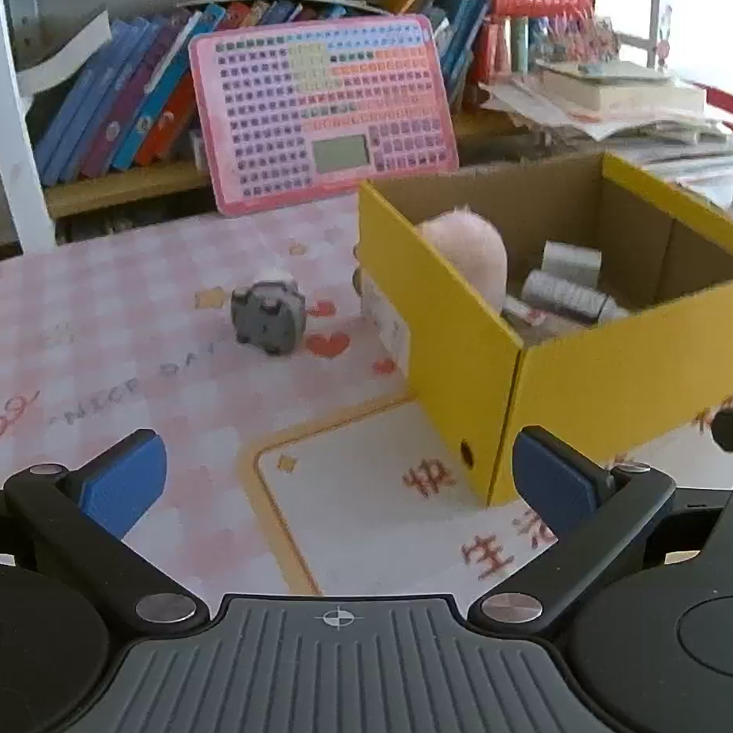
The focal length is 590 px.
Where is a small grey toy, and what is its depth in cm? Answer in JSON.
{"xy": [270, 313], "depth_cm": 43.8}
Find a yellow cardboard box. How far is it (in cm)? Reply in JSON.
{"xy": [608, 395], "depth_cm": 30.1}
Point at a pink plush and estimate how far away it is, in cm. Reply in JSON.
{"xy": [459, 234], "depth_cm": 39.5}
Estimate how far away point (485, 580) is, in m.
0.280
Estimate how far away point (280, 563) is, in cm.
29.7
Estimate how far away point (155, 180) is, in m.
0.683
